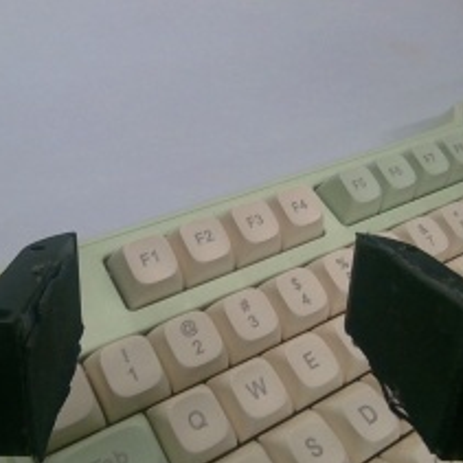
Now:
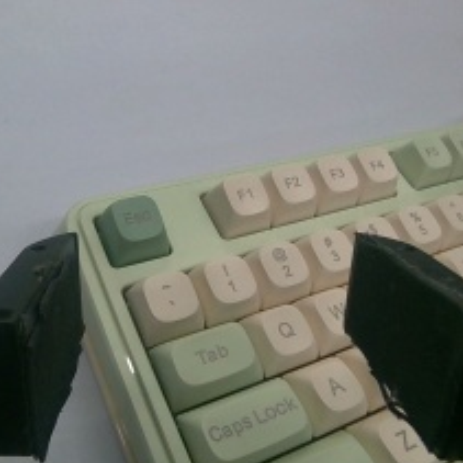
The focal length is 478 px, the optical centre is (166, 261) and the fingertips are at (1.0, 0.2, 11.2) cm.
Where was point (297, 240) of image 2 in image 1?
[213, 303]
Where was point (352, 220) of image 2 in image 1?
[275, 271]
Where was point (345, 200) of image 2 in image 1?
[267, 249]
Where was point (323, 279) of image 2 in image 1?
[240, 349]
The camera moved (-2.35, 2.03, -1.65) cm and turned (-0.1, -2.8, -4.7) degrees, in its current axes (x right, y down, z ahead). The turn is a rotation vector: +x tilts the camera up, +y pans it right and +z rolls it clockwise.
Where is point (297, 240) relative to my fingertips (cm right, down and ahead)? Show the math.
Same point in image 1: (213, 303)
Lens distortion: small
Without the rotation = (213, 303) rotated by (0.1, 2.8, 4.7) degrees = (233, 307)
Parallax in y = 307 − 240 = 67 px
Pixels from centre = 307 − 261 = 46 px
Depth = (focal length × move down − pixels from centre × move ahead) ÷ parallax = (478 × 2.03 − 46 × (-1.65)) ÷ 67 = (970.34 − (-75.9)) ÷ 67 = 1046.24 ÷ 67 = 15.6 cm
Right of the camera = (x − centre x) × depth ÷ focal length = (297 − 166) × 15.6 ÷ 478 = 4.3 cm
Down from the camera = (y − centre y) × depth ÷ focal length = (240 − 261) × 15.6 ÷ 478 = -0.7 cm
From the fingertips = (right, down, depth) − fingertips = (4.3, -0.7, 15.6) − (1.0, 0.2, 11.2) = (3.3, -0.9, 4.4) cm
If I closed now, would that point be between the fingertips? no
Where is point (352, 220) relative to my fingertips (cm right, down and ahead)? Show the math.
Same point in image 1: (275, 271)
Lens distortion: small
Without the rotation = (275, 271) rotated by (0.1, 2.8, 4.7) degrees = (299, 280)
Parallax in y = 280 − 220 = 60 px
Pixels from centre = 280 − 261 = 19 px
Depth = (focal length × move down − pixels from centre × move ahead) ÷ parallax = (478 × 2.03 − 19 × (-1.65)) ÷ 60 = (970.34 − (-31.35)) ÷ 60 = 1001.69 ÷ 60 = 16.7 cm
Right of the camera = (x − centre x) × depth ÷ focal length = (352 − 166) × 16.7 ÷ 478 = 6.5 cm
Down from the camera = (y − centre y) × depth ÷ focal length = (220 − 261) × 16.7 ÷ 478 = -1.4 cm
From the fingertips = (right, down, depth) − fingertips = (6.5, -1.4, 16.7) − (1.0, 0.2, 11.2) = (5.5, -1.6, 5.5) cm
If I closed now, would that point be between the fingertips? no
